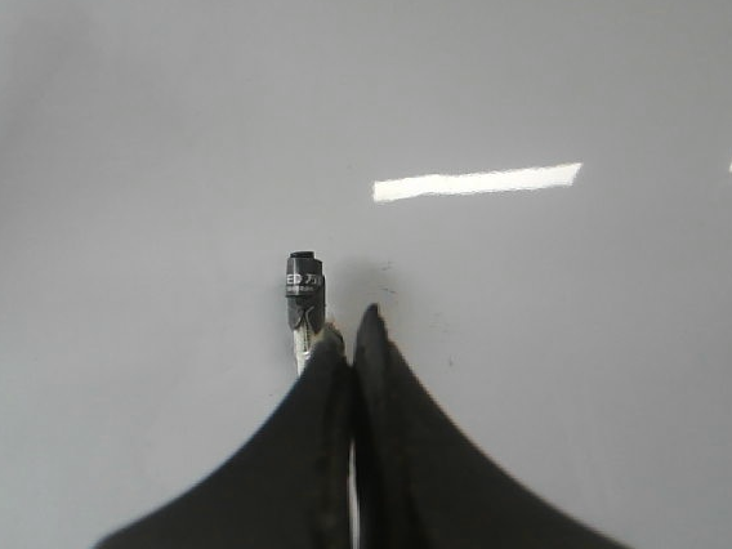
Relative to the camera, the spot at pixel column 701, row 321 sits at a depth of 371 mm.
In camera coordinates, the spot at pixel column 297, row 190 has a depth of 358 mm.
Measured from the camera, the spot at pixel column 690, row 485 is 377 mm away.
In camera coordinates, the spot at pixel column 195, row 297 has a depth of 360 mm.
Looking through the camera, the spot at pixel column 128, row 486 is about 364 mm away.
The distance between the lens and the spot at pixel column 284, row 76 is 353 mm.
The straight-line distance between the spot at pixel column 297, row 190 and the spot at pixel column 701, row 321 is 244 mm.
